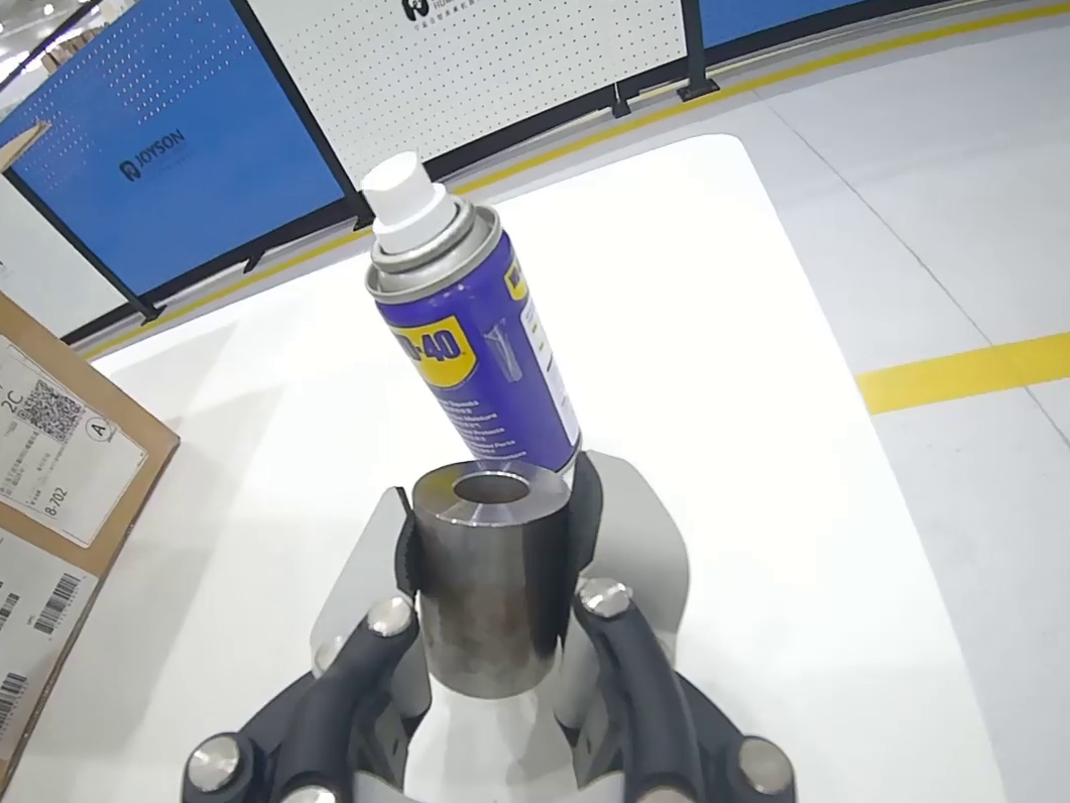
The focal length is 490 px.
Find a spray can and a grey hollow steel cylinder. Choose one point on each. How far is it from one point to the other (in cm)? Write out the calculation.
Spray can: pixel (447, 282), depth ≈ 12.8 cm
Grey hollow steel cylinder: pixel (491, 524), depth ≈ 9.3 cm
Gap across the image ≈ 6.1 cm
Depth gap = 12.8 − 9.3 = 3.5 cm
Distance = √(gap across the image² + depth gap²) = √(6.1² + 3.5²) = 7.0 cm
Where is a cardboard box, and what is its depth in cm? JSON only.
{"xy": [21, 468], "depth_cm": 24.5}
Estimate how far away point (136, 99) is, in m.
1.890
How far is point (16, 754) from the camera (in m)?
0.215
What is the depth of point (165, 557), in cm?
25.9
